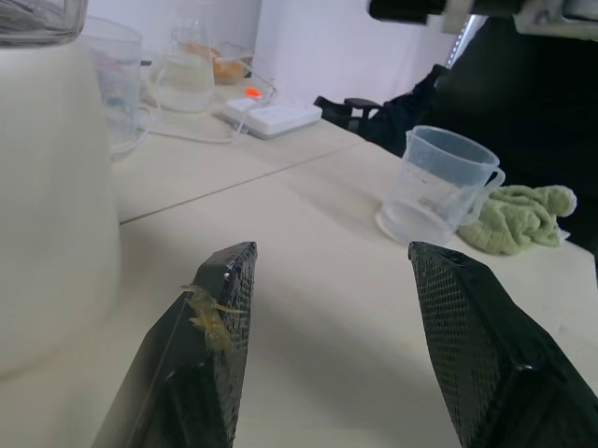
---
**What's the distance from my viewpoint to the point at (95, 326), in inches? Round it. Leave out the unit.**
8

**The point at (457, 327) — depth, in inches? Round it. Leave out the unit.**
3

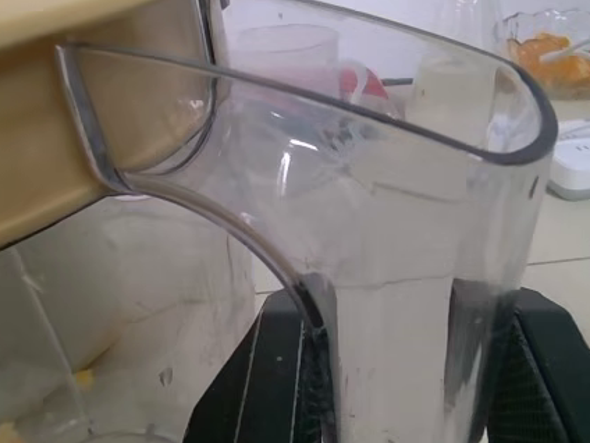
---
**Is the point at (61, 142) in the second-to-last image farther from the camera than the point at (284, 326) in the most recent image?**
yes

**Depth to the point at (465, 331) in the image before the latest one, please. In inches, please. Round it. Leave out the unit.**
3

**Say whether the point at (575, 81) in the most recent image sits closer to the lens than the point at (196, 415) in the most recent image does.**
no

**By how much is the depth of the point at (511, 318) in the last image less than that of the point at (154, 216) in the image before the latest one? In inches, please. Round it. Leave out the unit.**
9

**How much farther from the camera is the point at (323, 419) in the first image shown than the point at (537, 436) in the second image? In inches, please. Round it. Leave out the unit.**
5

